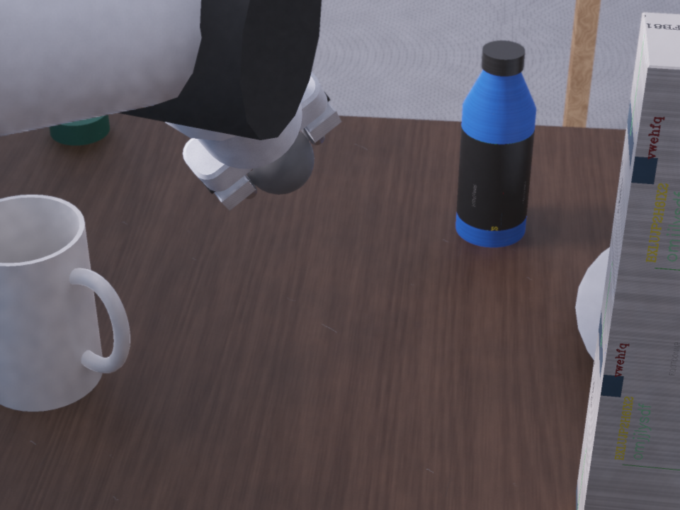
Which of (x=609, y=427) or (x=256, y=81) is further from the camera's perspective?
(x=609, y=427)

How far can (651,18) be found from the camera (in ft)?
2.03

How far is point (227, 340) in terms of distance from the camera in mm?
921

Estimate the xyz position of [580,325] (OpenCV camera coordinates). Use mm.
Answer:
(159, 47, 897)

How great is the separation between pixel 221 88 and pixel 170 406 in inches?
13.81

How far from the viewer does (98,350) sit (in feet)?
2.89

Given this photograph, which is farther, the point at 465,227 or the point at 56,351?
the point at 465,227

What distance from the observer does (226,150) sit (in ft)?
2.31

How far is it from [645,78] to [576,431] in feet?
1.05

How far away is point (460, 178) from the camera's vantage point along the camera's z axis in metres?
1.00

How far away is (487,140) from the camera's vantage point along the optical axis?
3.148 feet

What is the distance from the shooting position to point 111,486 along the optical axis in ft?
2.65

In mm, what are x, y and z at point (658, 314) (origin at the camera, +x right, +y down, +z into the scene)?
(154, 29, 653)

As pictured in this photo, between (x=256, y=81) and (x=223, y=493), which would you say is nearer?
(x=256, y=81)

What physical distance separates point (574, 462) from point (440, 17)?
7.539ft

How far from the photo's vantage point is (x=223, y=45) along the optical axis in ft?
1.81

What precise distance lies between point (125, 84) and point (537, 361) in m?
0.46
